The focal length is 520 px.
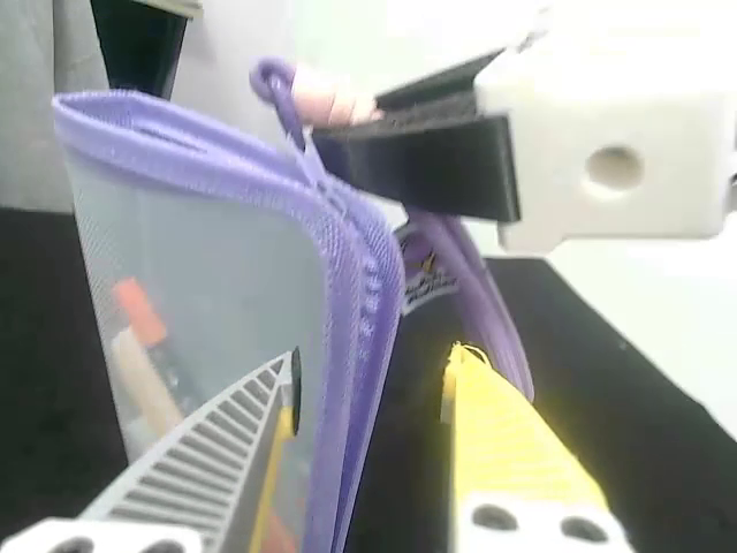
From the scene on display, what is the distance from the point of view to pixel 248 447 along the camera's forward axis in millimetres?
96

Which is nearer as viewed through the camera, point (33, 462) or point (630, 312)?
point (33, 462)

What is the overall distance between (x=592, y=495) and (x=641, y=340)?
2.499 ft

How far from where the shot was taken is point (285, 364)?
0.125 m

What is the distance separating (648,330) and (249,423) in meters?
0.770

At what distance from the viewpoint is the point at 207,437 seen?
0.096 metres

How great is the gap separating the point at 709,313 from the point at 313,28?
32.48 inches

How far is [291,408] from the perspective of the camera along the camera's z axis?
4.78 inches

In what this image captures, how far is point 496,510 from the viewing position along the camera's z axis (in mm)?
77

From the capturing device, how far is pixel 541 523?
0.073 metres

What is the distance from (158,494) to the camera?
81 millimetres

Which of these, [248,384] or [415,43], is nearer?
[248,384]

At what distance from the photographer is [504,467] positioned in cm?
8.8

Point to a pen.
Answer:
(139, 335)

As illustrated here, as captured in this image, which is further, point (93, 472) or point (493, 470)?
point (93, 472)

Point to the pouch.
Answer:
[209,265]

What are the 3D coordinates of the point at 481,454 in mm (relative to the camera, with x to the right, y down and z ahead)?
(22, 32, 91)

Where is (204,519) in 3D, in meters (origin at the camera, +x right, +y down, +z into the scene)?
(-0.022, 0.037, 0.078)
